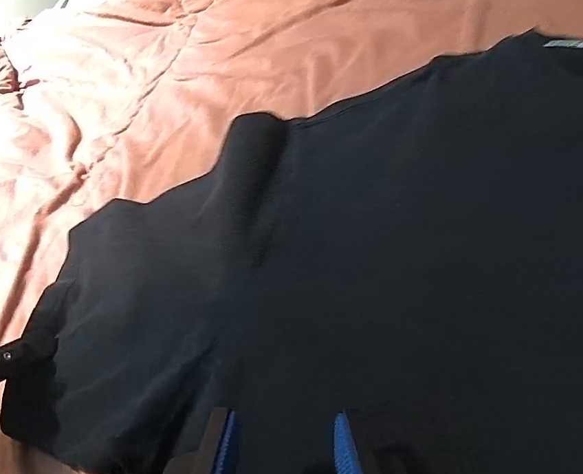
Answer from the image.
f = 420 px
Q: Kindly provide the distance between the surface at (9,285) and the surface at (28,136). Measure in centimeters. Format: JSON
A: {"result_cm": 27.1}
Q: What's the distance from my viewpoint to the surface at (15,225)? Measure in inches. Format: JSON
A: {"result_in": 18.1}
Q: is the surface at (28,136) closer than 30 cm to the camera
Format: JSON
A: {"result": false}
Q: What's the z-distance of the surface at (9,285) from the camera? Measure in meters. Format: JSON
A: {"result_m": 0.403}
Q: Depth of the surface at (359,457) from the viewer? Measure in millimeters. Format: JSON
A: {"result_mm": 92}
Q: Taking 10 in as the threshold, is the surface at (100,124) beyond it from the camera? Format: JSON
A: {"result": true}
